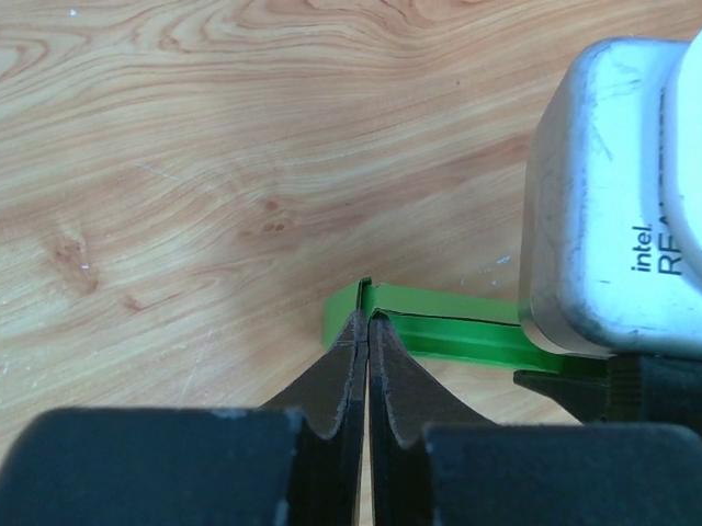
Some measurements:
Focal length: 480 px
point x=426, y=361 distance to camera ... 241 mm
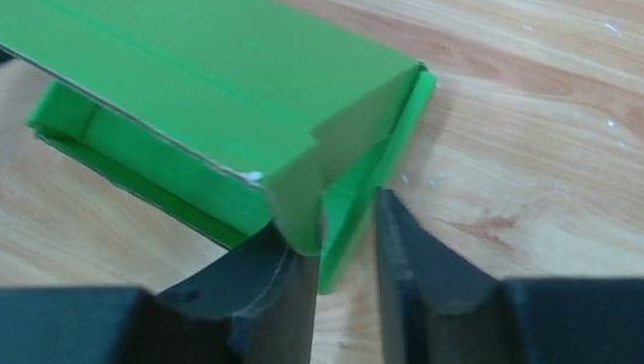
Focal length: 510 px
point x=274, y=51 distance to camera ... 142 mm
